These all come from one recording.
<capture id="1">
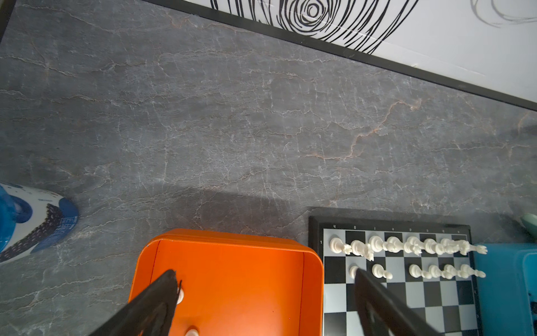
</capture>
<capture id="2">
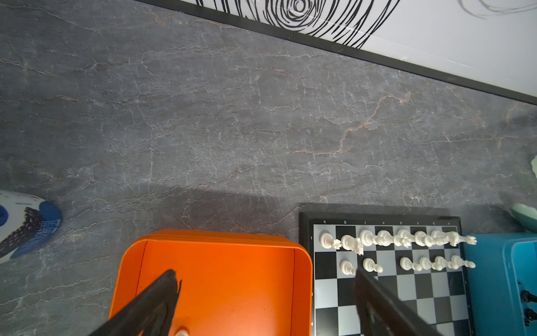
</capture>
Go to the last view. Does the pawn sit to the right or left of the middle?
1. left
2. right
2
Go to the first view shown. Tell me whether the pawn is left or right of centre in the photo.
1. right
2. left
1
